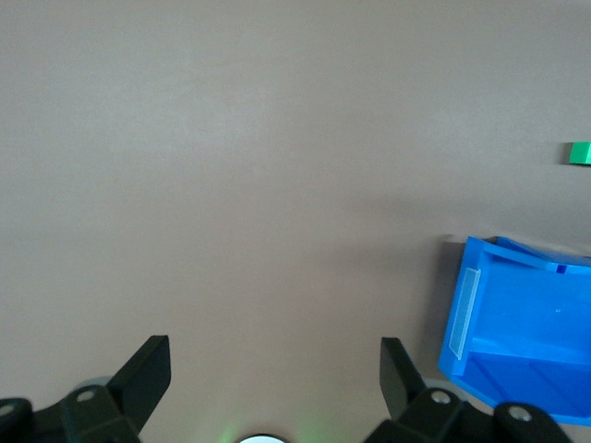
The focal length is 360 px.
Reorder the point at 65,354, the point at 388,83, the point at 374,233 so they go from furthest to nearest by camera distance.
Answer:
the point at 65,354
the point at 374,233
the point at 388,83

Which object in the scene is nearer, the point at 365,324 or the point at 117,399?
the point at 117,399

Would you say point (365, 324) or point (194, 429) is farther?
point (194, 429)

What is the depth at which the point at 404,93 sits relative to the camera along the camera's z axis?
1.867 ft

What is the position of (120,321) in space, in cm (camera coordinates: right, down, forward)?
(-32.8, 17.8, 65.7)

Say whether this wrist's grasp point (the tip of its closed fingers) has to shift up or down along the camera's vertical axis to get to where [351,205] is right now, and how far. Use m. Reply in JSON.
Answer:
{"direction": "up", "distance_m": 0.096}

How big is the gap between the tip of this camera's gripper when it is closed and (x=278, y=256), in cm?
46.2

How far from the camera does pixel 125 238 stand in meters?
0.627

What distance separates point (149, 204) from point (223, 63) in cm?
26.5

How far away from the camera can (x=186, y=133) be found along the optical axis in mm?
590

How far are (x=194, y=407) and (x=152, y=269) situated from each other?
283 millimetres

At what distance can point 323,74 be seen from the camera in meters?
0.567

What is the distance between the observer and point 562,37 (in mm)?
547

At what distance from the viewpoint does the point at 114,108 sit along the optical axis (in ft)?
1.920

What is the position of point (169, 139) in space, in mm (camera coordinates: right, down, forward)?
(-214, -142, 593)

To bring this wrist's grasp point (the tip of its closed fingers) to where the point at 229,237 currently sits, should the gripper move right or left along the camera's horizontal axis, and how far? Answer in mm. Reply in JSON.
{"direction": "left", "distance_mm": 109}

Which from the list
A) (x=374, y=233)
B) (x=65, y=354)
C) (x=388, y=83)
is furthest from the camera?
(x=65, y=354)

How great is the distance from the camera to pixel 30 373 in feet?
2.234

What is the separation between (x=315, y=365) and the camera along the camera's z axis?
664 mm

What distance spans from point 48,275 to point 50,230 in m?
0.085

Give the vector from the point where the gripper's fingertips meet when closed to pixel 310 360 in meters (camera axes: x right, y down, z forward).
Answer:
(0.033, 0.188, 0.498)

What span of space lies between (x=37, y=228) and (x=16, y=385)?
0.320 metres

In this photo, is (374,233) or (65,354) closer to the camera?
(374,233)

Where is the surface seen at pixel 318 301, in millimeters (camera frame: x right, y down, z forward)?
(35, 136, 640)

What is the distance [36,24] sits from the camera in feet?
1.847

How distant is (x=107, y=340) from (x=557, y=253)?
0.811 metres

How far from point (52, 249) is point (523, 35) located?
2.822ft
